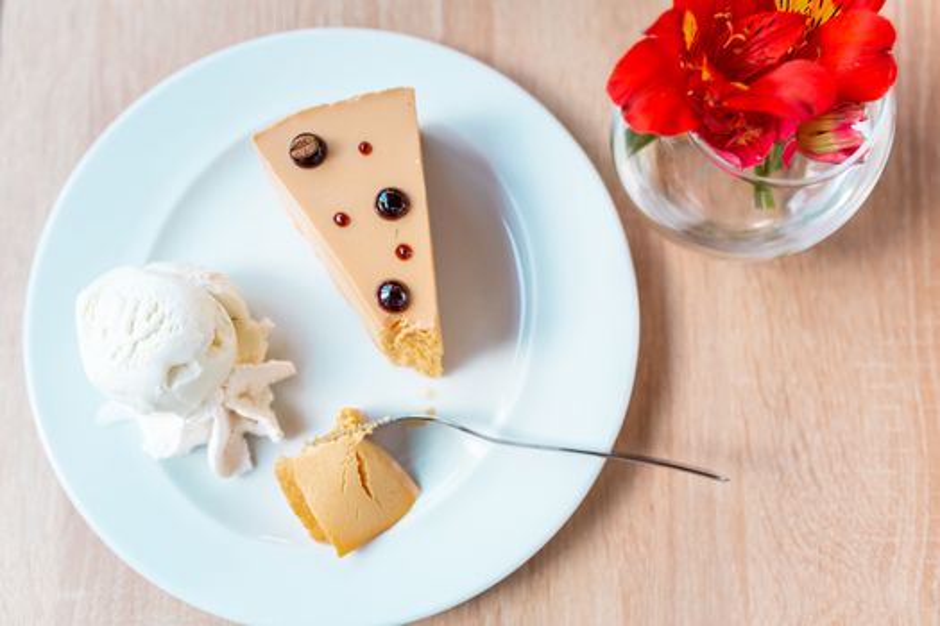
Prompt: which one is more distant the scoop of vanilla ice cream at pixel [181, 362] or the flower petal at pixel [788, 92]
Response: the scoop of vanilla ice cream

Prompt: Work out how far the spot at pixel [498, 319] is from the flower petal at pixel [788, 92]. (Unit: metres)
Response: 0.190 m

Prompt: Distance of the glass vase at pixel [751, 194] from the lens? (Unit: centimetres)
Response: 59.1 cm

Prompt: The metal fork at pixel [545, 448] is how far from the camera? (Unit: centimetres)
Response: 61.4 cm

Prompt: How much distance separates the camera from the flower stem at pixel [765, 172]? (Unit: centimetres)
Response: 56.1 cm

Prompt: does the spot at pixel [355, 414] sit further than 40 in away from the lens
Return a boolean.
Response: false

